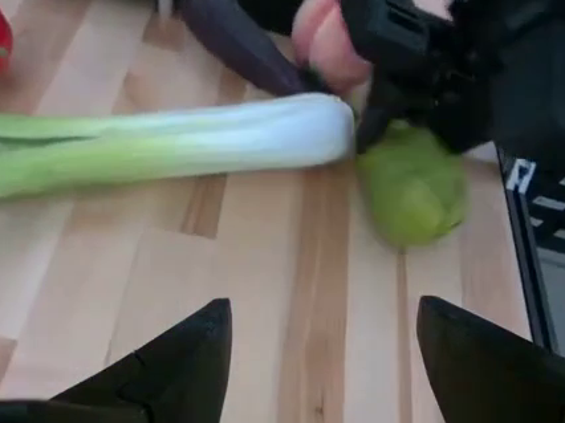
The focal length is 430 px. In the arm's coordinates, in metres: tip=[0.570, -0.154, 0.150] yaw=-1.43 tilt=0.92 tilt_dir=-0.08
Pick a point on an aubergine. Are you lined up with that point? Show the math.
Aubergine: at (235, 39)
Where the gripper would land, going straight down: (229, 413)
Gap right in the picture ≈ -0.019 m
Gap up in the picture ≈ 0.266 m
Picture right, in the arm's axes = (cos(yaw), sin(yaw)) = (cos(-1.43), sin(-1.43)) = (0.140, -0.990)
Picture up, in the arm's axes = (-sin(yaw), cos(yaw)) = (0.990, 0.140)
Move = gap right · picture right + gap up · picture up = -0.019 · (0.140, -0.990) + 0.266 · (0.990, 0.140) = (0.261, 0.056) m
Goal = tip + move = (0.570, -0.154) + (0.261, 0.056) = (0.831, -0.098) m
Distance to move = √(0.261² + 0.056²) = 0.267 m
Lined up (within 0.02 m)? 0.267 ≥ 0.02, so no
